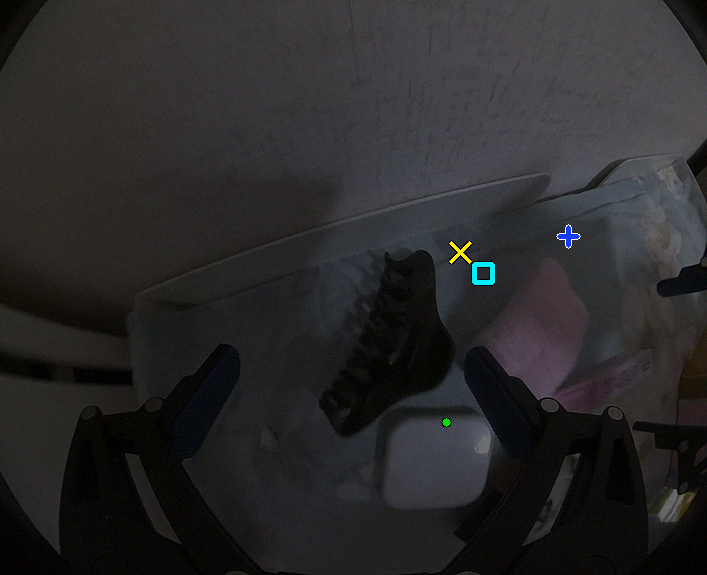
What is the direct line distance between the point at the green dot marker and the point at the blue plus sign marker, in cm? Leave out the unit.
21.4
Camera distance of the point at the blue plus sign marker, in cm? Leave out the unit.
20.6
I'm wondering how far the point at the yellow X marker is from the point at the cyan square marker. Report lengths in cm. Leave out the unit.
2.5
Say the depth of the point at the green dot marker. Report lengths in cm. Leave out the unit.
16.1
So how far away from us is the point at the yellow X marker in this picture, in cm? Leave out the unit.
20.7
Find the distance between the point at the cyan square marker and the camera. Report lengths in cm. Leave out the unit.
20.1
